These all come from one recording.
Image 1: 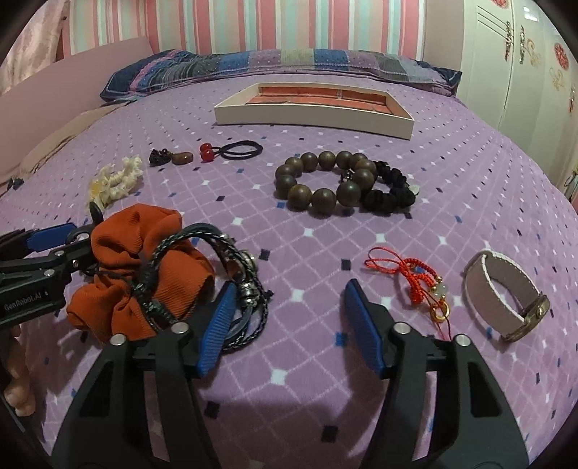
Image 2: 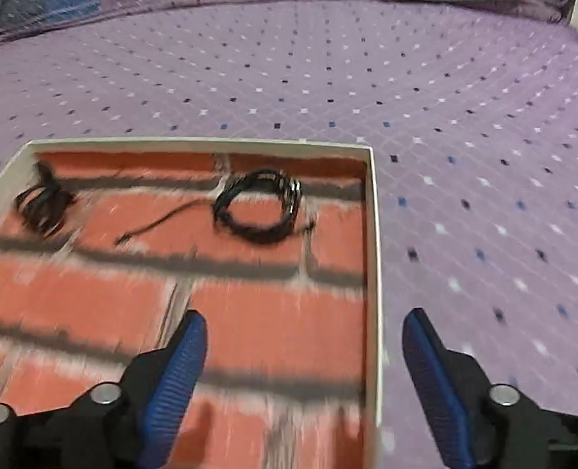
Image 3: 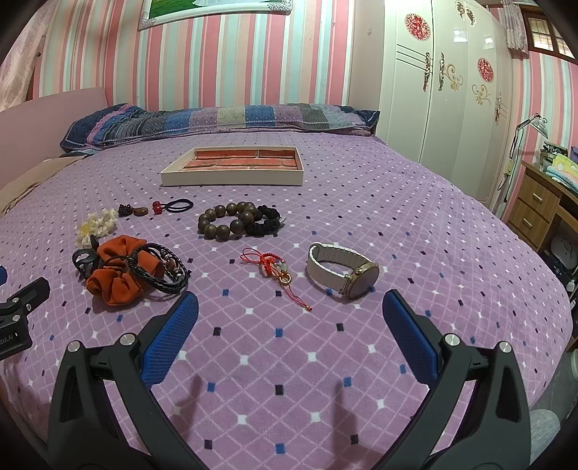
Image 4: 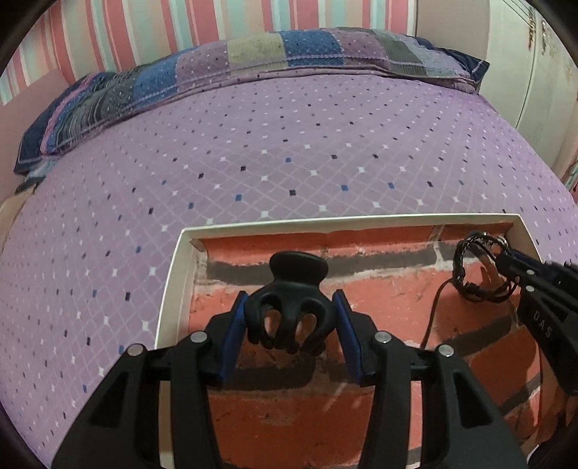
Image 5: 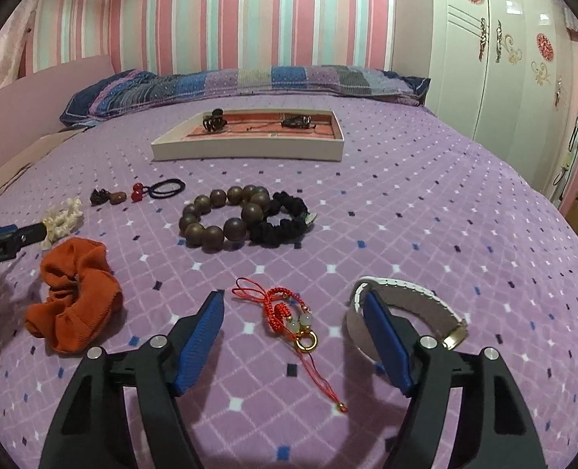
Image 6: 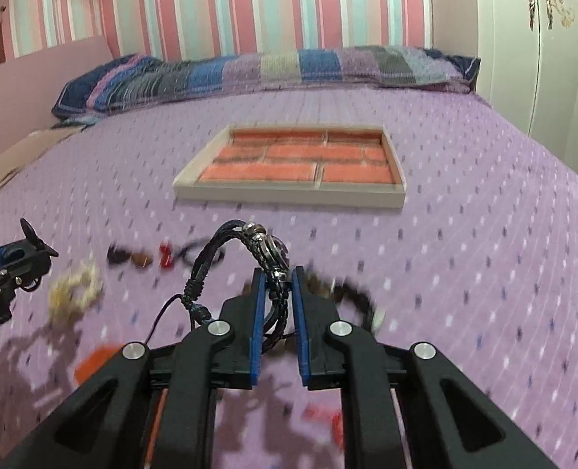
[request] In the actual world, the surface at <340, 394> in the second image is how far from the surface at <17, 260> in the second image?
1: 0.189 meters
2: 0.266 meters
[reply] 2
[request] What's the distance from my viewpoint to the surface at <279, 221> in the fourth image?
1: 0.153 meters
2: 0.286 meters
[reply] 1
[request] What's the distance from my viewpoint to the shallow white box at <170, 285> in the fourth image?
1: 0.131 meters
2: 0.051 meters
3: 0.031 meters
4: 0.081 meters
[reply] 1
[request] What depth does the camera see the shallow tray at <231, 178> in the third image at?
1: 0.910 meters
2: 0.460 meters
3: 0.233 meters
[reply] 2
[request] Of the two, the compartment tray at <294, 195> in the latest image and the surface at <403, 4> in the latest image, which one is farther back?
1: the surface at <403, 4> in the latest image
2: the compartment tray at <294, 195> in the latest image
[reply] 1
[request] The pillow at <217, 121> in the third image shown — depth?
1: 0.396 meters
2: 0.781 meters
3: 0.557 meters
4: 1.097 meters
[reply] 4
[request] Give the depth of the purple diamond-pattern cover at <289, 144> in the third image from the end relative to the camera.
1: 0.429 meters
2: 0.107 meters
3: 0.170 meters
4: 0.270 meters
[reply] 4
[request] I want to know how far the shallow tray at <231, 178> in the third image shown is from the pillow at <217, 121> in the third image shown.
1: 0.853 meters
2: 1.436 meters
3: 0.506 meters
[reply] 1
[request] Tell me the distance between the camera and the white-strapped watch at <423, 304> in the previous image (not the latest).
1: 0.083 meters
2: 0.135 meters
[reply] 2
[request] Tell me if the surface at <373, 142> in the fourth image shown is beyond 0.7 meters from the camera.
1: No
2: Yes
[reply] 1
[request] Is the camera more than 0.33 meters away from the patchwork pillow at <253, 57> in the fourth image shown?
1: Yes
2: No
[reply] 1
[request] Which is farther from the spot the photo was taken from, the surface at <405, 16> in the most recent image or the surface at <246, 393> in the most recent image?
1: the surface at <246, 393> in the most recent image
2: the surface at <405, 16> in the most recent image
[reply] 2
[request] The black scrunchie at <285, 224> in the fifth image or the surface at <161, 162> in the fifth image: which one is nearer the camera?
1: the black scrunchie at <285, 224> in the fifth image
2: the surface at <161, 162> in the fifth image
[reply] 1
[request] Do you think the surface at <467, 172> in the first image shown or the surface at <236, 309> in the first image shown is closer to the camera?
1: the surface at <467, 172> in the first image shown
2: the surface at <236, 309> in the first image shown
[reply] 2
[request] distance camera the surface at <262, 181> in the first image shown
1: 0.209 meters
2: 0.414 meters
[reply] 1
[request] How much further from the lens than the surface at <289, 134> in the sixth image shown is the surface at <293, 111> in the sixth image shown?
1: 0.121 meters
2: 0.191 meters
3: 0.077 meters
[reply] 2
